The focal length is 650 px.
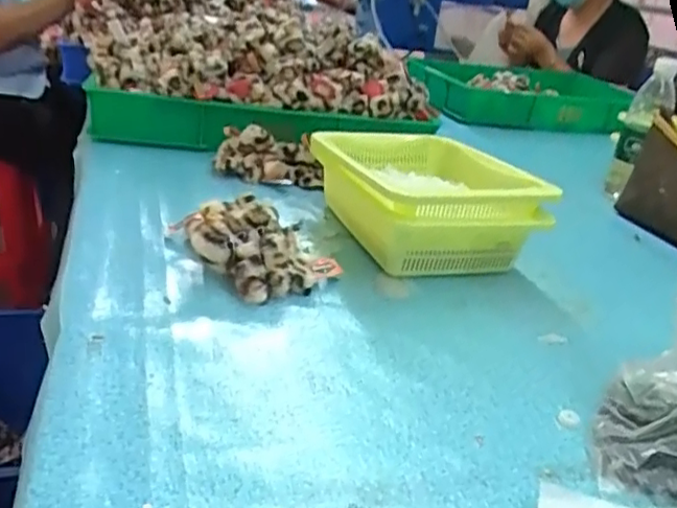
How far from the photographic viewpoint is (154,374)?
491mm

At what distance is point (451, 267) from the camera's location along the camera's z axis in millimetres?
692

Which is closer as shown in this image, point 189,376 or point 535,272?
point 189,376

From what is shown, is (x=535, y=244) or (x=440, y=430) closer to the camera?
(x=440, y=430)

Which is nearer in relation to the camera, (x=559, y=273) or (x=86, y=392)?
(x=86, y=392)

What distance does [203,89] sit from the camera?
36.15 inches

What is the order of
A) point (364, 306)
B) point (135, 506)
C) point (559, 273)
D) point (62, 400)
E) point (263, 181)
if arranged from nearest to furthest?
point (135, 506) < point (62, 400) < point (364, 306) < point (559, 273) < point (263, 181)

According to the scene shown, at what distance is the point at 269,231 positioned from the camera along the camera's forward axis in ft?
2.098

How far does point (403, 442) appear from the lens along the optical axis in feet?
1.524

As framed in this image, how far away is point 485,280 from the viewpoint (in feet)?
2.360

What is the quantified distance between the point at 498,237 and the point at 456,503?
0.329 metres

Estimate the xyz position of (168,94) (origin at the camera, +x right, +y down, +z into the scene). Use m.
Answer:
(-0.237, -0.222, 0.914)

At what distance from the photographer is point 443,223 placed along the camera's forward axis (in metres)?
0.644

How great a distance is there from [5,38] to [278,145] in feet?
2.492

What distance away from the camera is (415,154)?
86.0 centimetres

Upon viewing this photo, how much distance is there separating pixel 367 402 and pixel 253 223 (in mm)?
230

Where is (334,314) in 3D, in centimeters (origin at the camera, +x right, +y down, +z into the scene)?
(-0.3, 5.6, 61.3)

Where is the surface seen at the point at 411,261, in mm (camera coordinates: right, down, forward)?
(75, 8, 672)

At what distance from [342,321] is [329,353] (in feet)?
0.188

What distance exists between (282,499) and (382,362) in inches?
6.92

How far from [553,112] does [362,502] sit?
110.6 centimetres

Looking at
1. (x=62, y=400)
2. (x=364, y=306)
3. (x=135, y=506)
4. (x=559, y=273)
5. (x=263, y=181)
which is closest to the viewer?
(x=135, y=506)

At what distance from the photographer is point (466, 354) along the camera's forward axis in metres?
0.598
